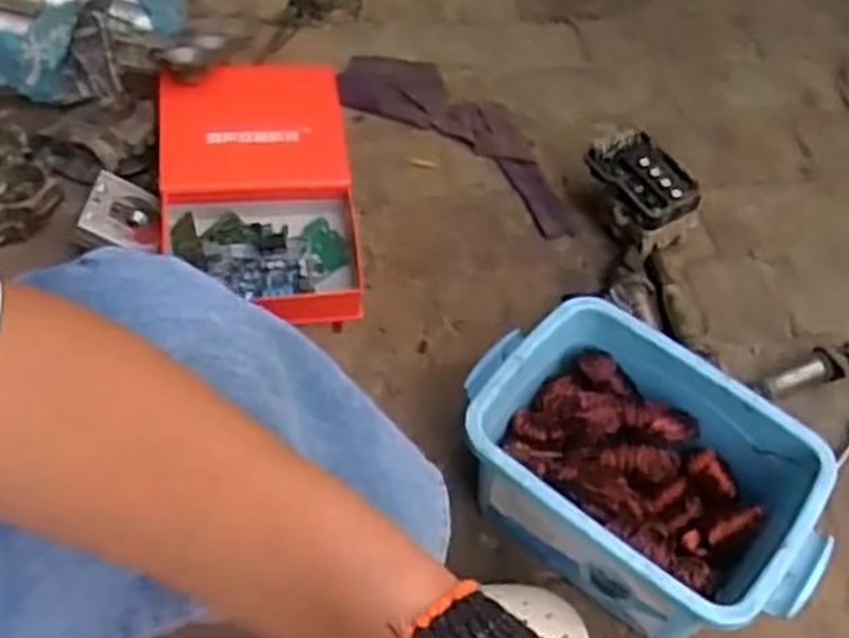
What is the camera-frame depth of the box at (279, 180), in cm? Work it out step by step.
Edges: (298, 64), (300, 326)
Physical size parallel to the image plane: about 30.3 cm
Size in the image = sqrt((300 - 298)^2 + (326 - 64)^2) = 262 px
Focal length: about 920 px
Distance from the camera = focal length * physical size / size in the image = 920 * 30.3 / 262 = 106.4 cm
